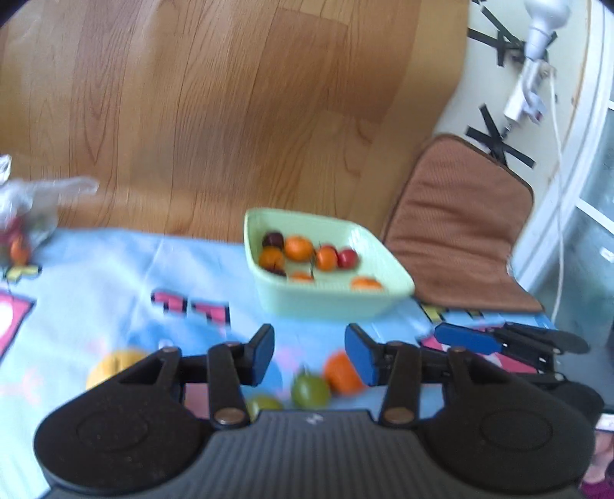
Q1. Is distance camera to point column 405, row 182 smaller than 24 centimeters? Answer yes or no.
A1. no

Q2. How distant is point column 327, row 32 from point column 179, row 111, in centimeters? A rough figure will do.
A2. ~20 centimeters

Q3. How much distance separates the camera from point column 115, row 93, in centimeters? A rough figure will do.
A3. ~25 centimeters

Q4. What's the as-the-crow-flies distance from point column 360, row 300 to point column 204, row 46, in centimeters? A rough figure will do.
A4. ~34 centimeters

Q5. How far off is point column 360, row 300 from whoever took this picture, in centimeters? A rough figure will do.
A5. ~26 centimeters

